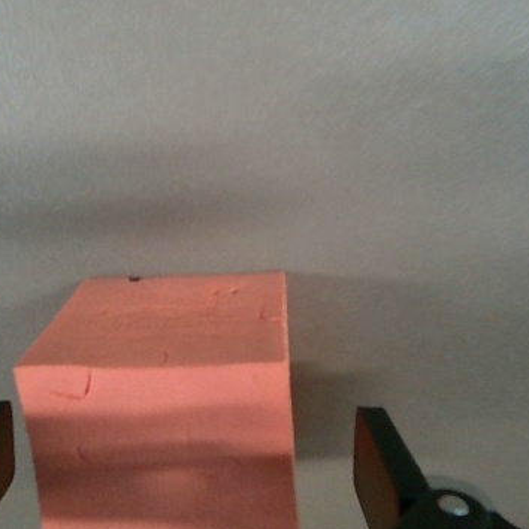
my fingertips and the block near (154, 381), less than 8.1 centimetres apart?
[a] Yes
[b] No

a

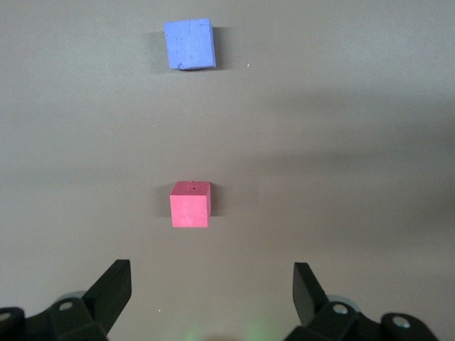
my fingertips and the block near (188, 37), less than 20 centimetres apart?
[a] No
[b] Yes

a

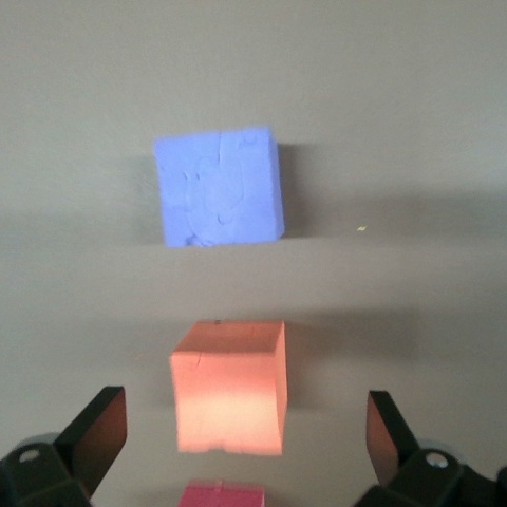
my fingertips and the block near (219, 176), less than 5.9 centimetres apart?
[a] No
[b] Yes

a

